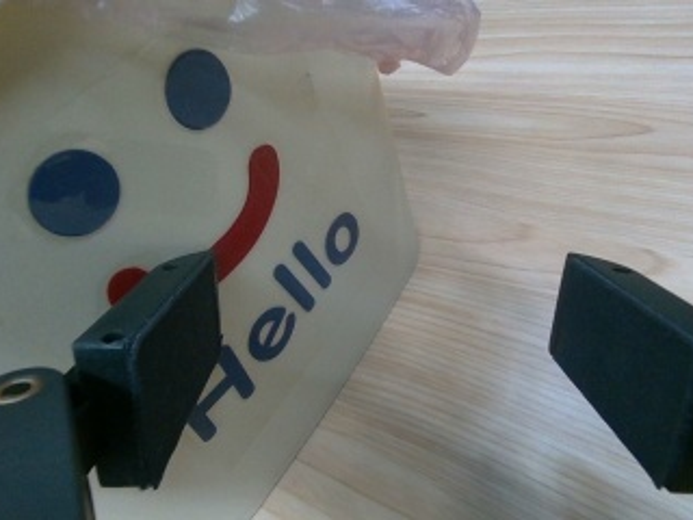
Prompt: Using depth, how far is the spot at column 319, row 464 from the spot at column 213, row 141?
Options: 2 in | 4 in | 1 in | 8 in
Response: 4 in

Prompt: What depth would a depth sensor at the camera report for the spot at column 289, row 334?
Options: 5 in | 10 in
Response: 5 in

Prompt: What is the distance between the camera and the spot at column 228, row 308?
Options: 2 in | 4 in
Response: 4 in

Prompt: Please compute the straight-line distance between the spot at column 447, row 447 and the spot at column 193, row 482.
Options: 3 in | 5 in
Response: 3 in

